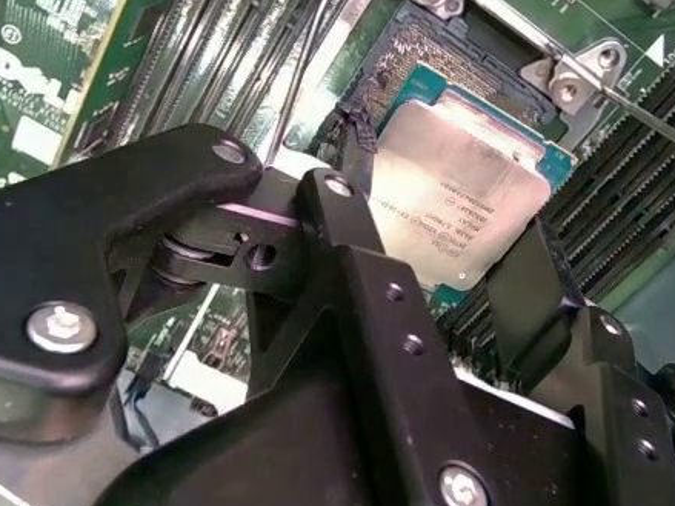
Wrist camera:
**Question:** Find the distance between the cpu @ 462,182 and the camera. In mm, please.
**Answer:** 144

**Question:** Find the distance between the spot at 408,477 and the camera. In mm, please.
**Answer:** 63

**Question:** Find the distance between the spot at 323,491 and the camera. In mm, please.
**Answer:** 65

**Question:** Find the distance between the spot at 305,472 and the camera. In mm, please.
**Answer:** 66

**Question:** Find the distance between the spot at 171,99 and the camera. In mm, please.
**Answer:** 176

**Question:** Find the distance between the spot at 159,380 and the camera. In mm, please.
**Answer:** 241

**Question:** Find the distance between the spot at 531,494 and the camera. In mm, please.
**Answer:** 76

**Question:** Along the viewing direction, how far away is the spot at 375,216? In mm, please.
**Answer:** 152

